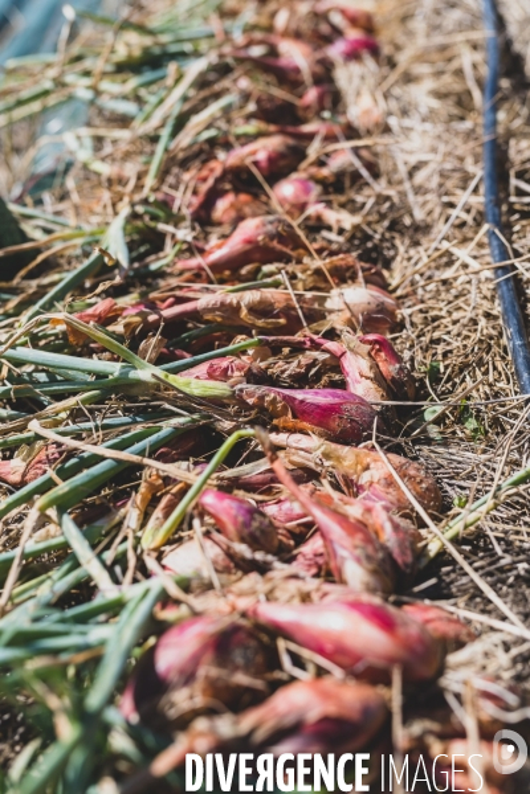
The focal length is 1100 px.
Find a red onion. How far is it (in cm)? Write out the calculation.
Location: (357, 637)
Edges: (249, 609), (440, 658)
Span in pixels = sqrt((440 - 249)^2 + (658 - 609)^2) = 197 px
Real span: about 9.0 cm
Depth = focal length * real span / span in pixels = 1100 * 9.0 / 197 = 50.3 cm
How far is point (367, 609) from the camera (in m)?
0.51
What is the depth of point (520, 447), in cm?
66.3
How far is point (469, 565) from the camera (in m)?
0.60
